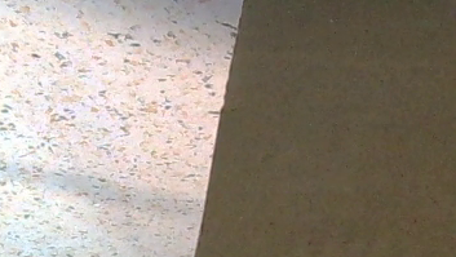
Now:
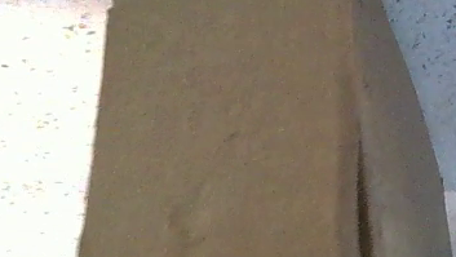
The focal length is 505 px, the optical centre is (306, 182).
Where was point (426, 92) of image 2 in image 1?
hidden
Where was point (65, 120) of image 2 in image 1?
[82, 119]
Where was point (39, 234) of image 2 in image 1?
[23, 216]
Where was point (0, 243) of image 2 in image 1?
out of view
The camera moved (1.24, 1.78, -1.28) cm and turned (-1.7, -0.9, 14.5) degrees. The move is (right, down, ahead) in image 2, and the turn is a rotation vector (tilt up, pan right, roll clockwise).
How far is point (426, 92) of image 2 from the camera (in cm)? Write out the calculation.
Match in image 1: hidden, so can't triangulate
Depth by eye ≈ 28.7 cm
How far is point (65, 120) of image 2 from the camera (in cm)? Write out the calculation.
Match in image 1: (82, 119)
Lens distortion: small
Corrected for the turn = (82, 119) rotated by (1.7, 0.9, -14.5) degrees = (80, 161)
Parallax in y = 161 - 120 = 41 px
Pixels from centre = 161 - 182 = -21 px
Depth = (focal length × move down - pixels from centre × move ahead) / parallax = (505 × 1.78 - (-21) × (-1.28)) / 41 = (898.9 - 26.88) / 41 = 872.02 / 41 = 21.3 cm
